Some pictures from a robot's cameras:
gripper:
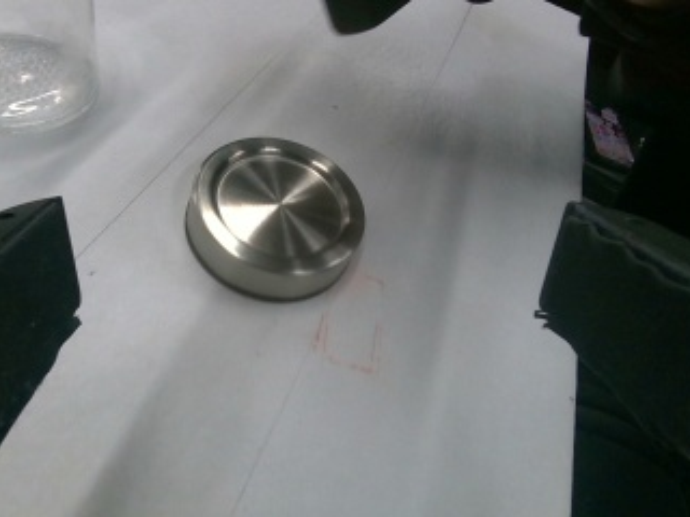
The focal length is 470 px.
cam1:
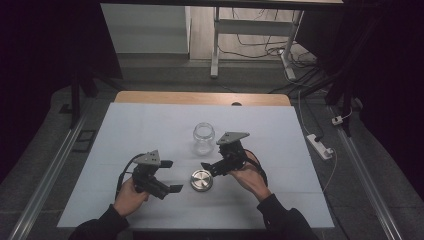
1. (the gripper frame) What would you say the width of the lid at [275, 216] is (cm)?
6.9 cm
